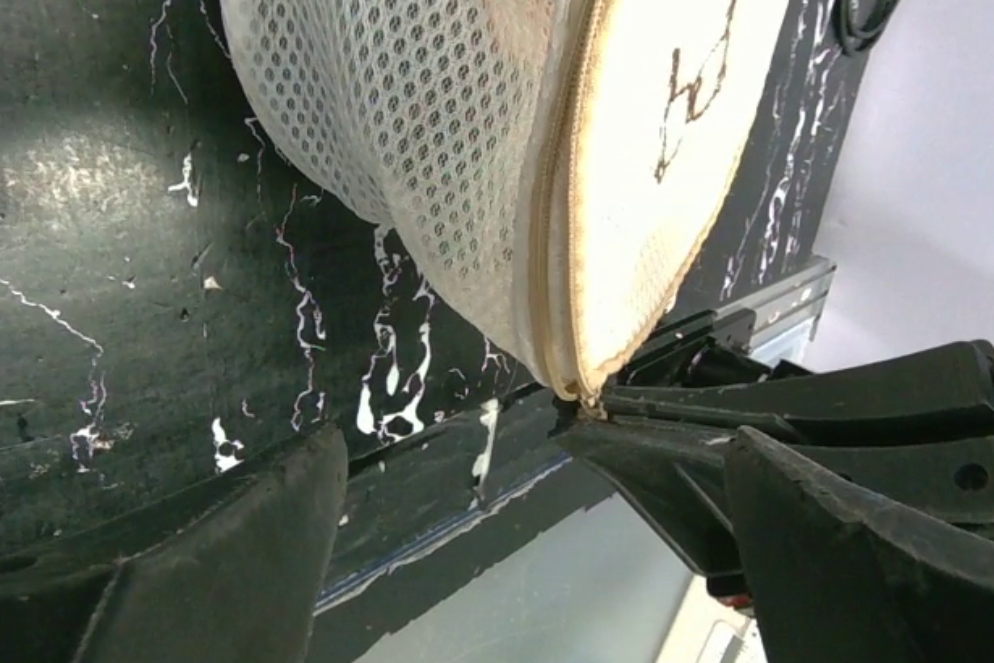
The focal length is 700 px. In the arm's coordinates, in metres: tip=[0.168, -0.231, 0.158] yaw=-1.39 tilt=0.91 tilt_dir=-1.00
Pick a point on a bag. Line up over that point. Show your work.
Bag: at (511, 99)
Where the gripper would land: (201, 253)
Gap right in the image ≈ 0.030 m
Gap up in the image ≈ 0.060 m
Image right, in the arm's axes = (cos(yaw), sin(yaw)) = (cos(-1.39), sin(-1.39)) = (0.180, -0.984)
Image up, in the arm's axes = (-sin(yaw), cos(yaw)) = (0.984, 0.180)
Move = gap right · image right + gap up · image up = 0.030 · (0.180, -0.984) + 0.060 · (0.984, 0.180) = (0.064, -0.019) m
Goal = tip + move = (0.168, -0.231) + (0.064, -0.019) = (0.232, -0.250) m
Distance to move = √(0.064² + (-0.019)²) = 0.067 m
Lined up before the move (within 0.02 m)? 0.067 ≥ 0.02, so no
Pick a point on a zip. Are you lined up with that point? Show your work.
Zip: at (539, 233)
Where the gripper would land: (201, 253)
Gap right in the image ≈ 0.024 m
Gap up in the image ≈ 0.033 m
Image right, in the arm's axes = (cos(yaw), sin(yaw)) = (cos(-1.39), sin(-1.39)) = (0.180, -0.984)
Image up, in the arm's axes = (-sin(yaw), cos(yaw)) = (0.984, 0.180)
Move = gap right · image right + gap up · image up = 0.024 · (0.180, -0.984) + 0.033 · (0.984, 0.180) = (0.037, -0.018) m
Goal = tip + move = (0.168, -0.231) + (0.037, -0.018) = (0.205, -0.249) m
Distance to move = √(0.037² + (-0.018)²) = 0.041 m
Lined up (within 0.02 m)? 0.041 ≥ 0.02, so no
